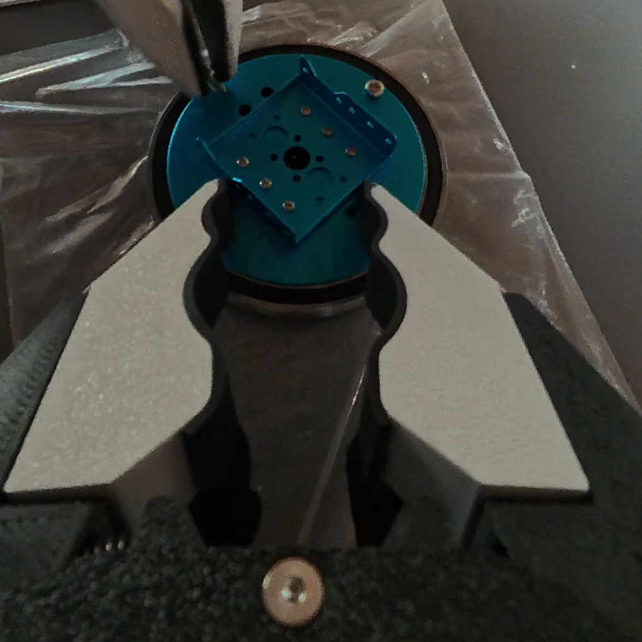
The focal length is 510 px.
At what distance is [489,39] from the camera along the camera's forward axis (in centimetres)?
18.9

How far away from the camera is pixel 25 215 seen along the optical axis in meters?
0.157

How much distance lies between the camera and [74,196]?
0.524ft

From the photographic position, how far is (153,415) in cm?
7.4

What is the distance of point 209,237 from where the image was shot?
106 mm

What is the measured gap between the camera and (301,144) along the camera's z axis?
6.00 inches
